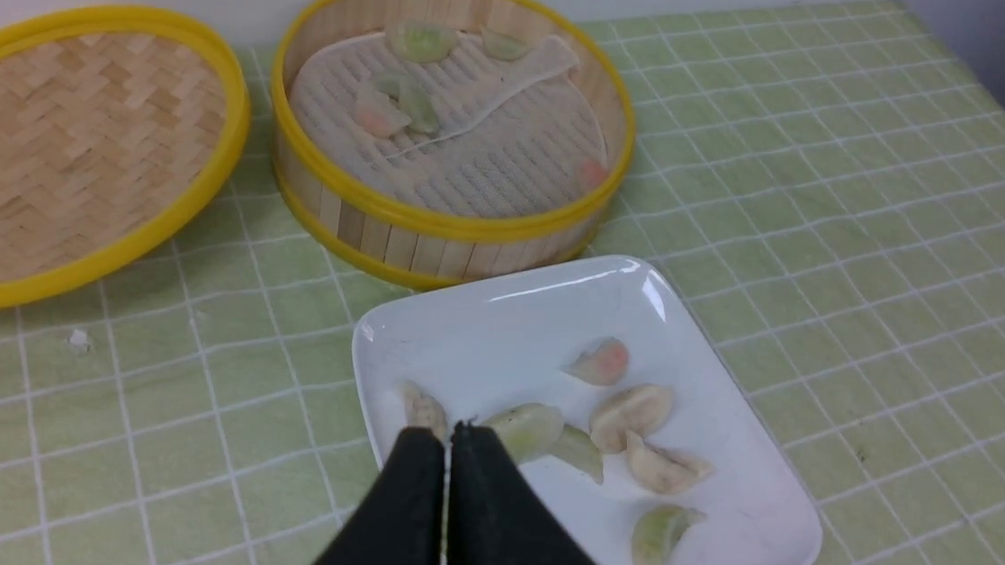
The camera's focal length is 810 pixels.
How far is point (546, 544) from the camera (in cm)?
8.2
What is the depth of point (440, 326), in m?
0.52
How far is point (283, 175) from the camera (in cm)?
55.8
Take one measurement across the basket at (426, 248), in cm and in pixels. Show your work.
Real size ≈ 25.1 cm
Edges: (275, 137), (634, 124)
Apparent size = √((634 − 275)² + (137 − 124)²) = 359 px
